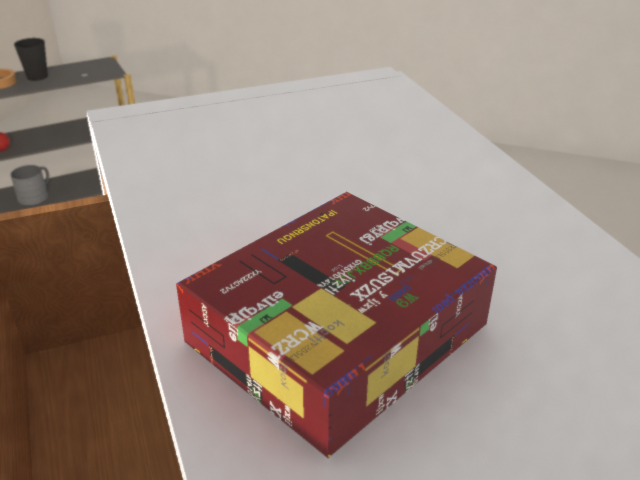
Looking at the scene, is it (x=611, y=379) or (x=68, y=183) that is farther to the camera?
(x=68, y=183)

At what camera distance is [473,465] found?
209mm

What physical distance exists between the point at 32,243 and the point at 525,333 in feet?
0.946

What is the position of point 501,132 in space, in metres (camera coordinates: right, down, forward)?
(0.956, -0.566, 3.676)

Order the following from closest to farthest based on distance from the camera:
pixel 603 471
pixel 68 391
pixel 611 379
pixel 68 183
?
pixel 603 471 → pixel 611 379 → pixel 68 391 → pixel 68 183

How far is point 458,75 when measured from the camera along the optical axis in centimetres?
358.0

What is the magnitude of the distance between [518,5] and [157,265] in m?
3.369

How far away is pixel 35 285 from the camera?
42.3 centimetres

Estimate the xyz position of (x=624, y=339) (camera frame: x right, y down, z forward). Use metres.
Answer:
(0.111, 0.036, 0.254)

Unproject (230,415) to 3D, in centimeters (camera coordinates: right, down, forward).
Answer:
(-2.9, 5.6, 22.4)

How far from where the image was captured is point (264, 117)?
0.406 m

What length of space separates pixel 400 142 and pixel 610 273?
0.138 m

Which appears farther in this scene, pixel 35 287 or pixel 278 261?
pixel 35 287

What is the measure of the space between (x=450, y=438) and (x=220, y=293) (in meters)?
0.087

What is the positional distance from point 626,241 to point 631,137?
2.504ft

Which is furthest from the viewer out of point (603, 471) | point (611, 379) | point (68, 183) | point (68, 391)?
point (68, 183)

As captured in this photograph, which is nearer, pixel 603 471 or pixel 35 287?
pixel 603 471

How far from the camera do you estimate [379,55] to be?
3.655 meters

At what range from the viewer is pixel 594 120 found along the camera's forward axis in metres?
3.488

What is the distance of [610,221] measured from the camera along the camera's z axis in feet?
10.163

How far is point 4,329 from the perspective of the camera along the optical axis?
15.24 inches

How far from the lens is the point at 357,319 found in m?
0.220

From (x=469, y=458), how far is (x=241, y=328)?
0.261ft
